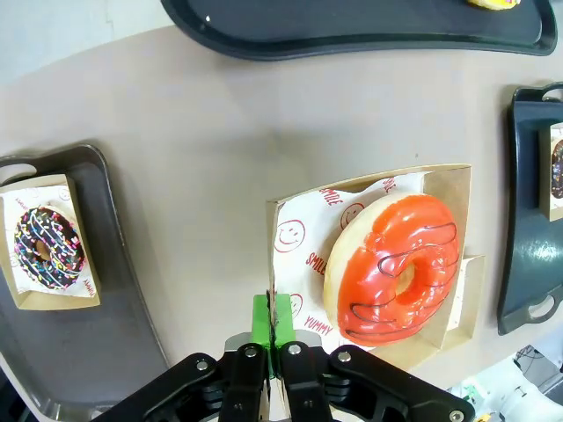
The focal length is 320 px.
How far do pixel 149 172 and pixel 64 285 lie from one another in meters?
0.157

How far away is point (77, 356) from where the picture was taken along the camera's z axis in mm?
345

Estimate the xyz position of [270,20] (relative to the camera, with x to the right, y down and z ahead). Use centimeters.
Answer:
(-1.1, -20.1, 28.7)

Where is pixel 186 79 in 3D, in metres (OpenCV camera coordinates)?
(-0.095, -0.137, 0.292)

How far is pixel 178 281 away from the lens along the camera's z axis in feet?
1.119

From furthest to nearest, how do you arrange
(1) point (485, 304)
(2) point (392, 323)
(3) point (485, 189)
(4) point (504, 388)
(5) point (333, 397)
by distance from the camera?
1. (4) point (504, 388)
2. (1) point (485, 304)
3. (3) point (485, 189)
4. (2) point (392, 323)
5. (5) point (333, 397)

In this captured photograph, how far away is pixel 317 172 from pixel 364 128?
71mm

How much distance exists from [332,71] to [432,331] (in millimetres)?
264

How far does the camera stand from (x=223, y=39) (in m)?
0.286

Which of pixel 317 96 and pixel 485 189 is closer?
pixel 317 96

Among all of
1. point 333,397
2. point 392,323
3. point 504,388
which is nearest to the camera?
point 333,397

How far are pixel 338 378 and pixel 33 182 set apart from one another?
0.343 m

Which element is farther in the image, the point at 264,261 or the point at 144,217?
the point at 264,261

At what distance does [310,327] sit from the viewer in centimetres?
17.4

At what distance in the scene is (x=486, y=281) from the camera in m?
0.405

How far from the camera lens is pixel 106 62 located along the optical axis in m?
0.275

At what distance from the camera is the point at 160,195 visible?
0.316m

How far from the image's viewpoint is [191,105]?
299 mm

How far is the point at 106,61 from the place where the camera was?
0.900 ft

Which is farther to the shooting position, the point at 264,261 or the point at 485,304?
the point at 485,304

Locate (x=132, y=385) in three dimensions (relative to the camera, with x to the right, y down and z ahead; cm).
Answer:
(-20.6, 23.7, 36.5)

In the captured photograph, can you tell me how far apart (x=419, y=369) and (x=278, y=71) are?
466 millimetres

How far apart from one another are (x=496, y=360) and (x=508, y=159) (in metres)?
0.383
